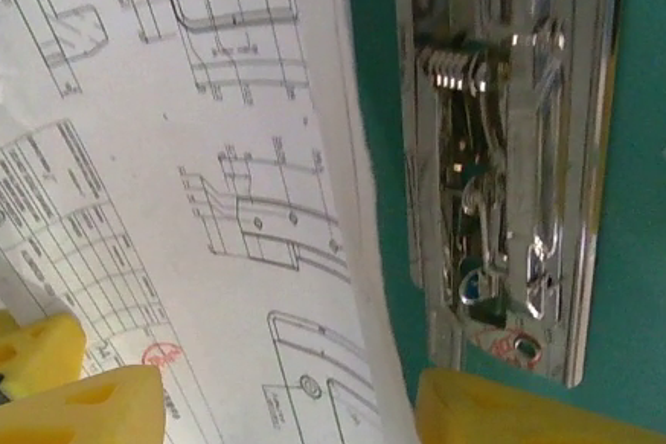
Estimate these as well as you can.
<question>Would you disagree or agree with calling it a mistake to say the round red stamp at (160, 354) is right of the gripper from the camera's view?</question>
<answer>agree</answer>
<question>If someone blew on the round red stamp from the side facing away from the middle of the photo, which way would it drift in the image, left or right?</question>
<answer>right</answer>
